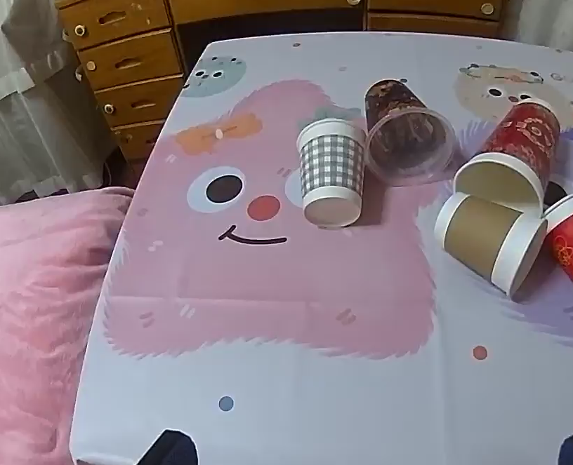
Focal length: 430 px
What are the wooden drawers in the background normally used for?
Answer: They are normally used for storing belongings.
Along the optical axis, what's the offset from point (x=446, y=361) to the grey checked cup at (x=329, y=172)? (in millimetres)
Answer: 82 millimetres
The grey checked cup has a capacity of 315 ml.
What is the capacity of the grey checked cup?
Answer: The grey checked cup has a capacity of 315 ml.
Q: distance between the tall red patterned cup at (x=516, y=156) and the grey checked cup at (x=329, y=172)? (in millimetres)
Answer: 209 millimetres
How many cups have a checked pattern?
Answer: Just one.
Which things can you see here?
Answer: I can see various cups, a table with a cartoon-print cloth, wooden drawers, curtains and some fluffy pink fabric.
